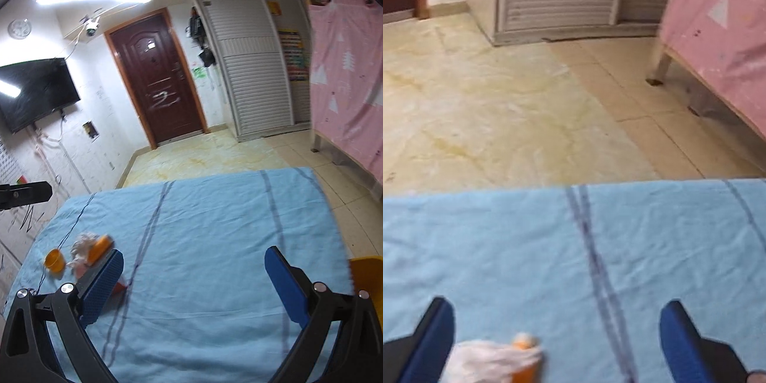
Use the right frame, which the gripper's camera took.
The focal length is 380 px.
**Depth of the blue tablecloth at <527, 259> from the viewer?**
The camera is 27.5 centimeters from the blue tablecloth at <527, 259>.

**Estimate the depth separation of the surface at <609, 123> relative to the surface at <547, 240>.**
139.1 centimeters, approximately.

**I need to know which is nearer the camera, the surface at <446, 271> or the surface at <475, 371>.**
The surface at <475, 371> is closer to the camera.

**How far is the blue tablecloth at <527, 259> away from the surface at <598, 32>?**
Close to 223.8 centimeters.

